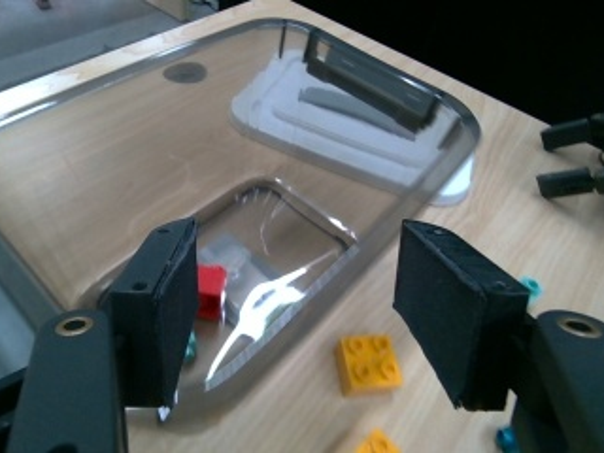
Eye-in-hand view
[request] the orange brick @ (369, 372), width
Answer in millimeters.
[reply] 34 millimeters
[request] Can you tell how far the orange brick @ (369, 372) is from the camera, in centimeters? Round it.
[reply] 24 centimeters
